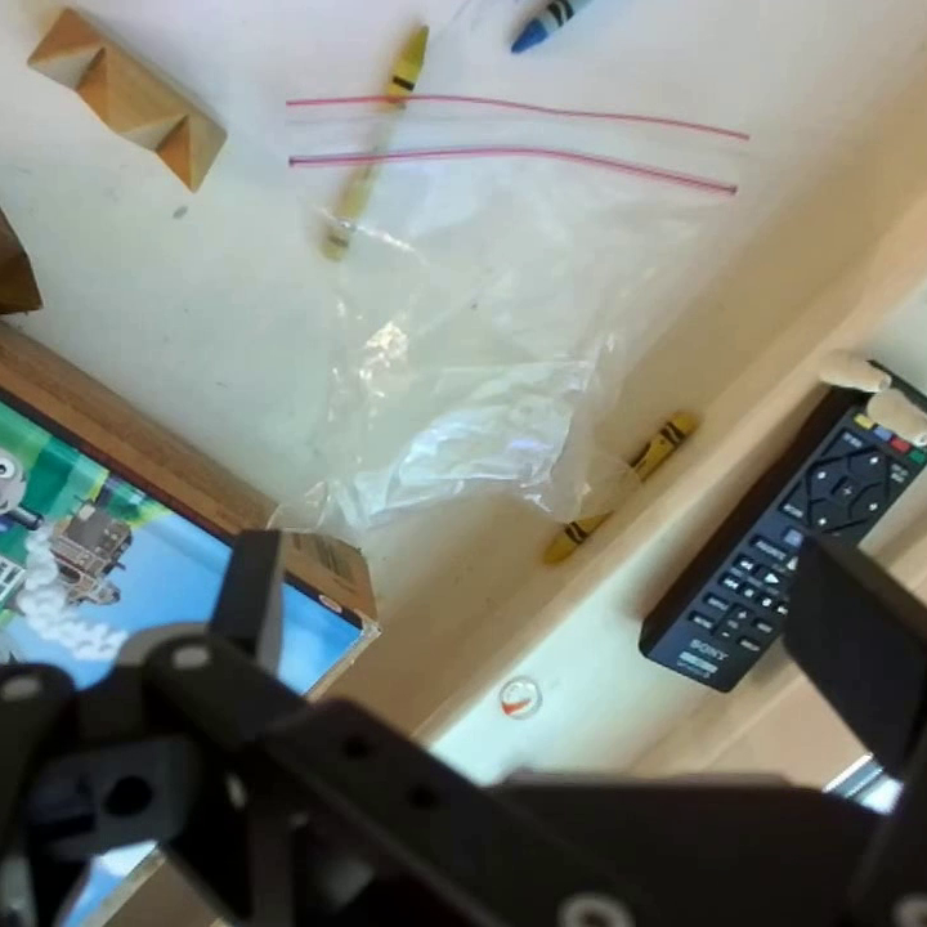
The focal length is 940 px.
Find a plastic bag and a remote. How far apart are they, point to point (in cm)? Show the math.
Plastic bag: pixel (533, 220), depth ≈ 36.1 cm
Remote: pixel (831, 487), depth ≈ 32.9 cm
Difference across the image ≈ 14.1 cm
Depth difference = 36.1 - 32.9 = 3.2 cm
Distance = √(difference across the image² + depth difference²) = √(14.1² + 3.2²) = 14.5 cm
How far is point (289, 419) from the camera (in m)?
0.381
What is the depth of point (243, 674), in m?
0.112
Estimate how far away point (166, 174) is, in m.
0.332
